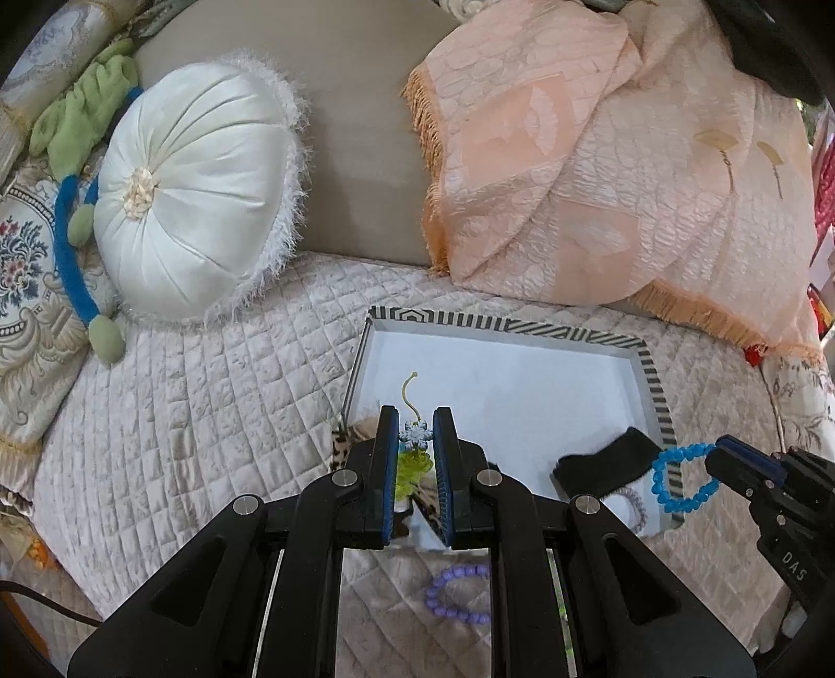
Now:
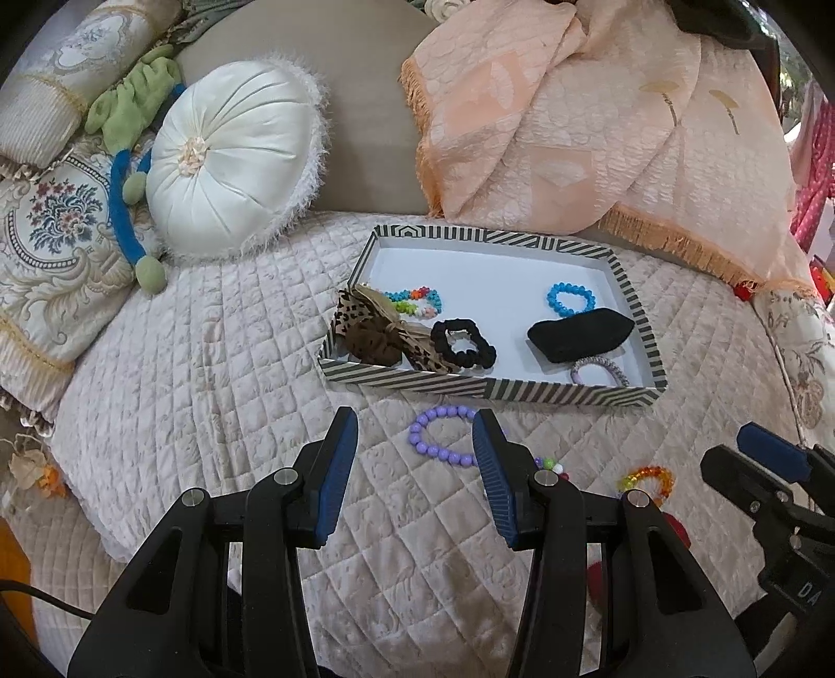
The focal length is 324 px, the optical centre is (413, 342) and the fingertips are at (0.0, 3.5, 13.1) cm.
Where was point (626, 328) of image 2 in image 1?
[654, 455]
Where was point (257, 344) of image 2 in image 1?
[236, 470]
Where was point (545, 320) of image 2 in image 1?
[571, 451]
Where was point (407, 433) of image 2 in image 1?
[422, 595]
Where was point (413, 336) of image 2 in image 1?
[427, 492]
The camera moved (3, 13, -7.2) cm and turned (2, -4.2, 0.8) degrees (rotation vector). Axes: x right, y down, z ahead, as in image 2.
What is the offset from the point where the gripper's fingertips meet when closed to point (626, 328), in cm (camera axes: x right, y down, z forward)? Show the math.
Match in image 1: (654, 455)
Lens distortion: too large to triangulate
Depth ≈ 27.9 cm
Right of the camera ≈ 21.9 cm
Down from the camera ≈ -1.4 cm
From the fingertips = (right, down, depth) - fingertips = (21.9, -1.4, 27.9) - (0.0, 3.5, 13.1) = (21.9, -4.9, 14.8) cm
Between the fingers? no
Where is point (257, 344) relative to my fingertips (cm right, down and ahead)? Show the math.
Match in image 1: (236, 470)
Lens distortion: too large to triangulate
Depth ≈ 33.4 cm
Right of the camera ≈ -17.5 cm
Down from the camera ≈ 0.3 cm
From the fingertips = (right, down, depth) - fingertips = (-17.5, 0.3, 33.4) - (0.0, 3.5, 13.1) = (-17.5, -3.2, 20.3) cm
Between the fingers? no
